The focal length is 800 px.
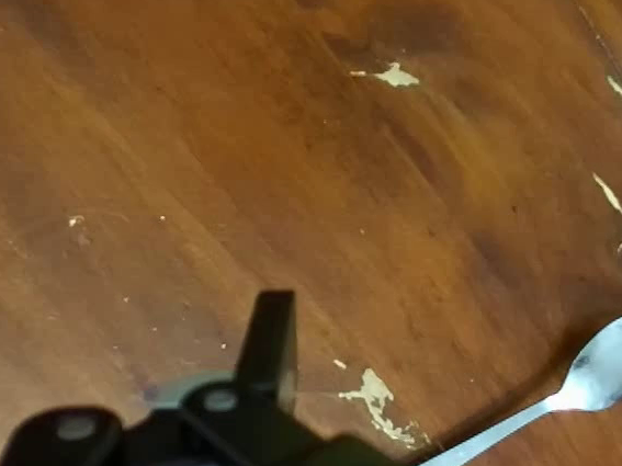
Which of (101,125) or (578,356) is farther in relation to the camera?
(578,356)

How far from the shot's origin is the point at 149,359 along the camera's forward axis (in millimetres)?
306

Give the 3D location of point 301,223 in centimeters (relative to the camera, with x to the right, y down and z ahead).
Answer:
(-0.3, -0.4, 29.7)

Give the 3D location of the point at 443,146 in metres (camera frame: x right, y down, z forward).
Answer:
(0.049, -0.032, 0.294)

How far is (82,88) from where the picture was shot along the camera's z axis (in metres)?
0.282

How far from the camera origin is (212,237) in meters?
0.296

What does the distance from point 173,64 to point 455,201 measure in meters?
0.113

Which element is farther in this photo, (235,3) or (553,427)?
(553,427)

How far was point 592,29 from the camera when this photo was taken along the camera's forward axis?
0.288 meters

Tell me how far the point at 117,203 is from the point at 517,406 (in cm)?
17.4

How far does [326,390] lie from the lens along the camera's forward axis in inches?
12.33

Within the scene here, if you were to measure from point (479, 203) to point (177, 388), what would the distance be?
134 millimetres

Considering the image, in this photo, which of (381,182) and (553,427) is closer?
(381,182)

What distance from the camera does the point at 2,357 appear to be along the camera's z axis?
11.89 inches

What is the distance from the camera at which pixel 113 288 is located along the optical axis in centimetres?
29.8

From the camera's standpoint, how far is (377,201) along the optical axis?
297 mm

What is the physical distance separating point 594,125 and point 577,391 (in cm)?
10.7
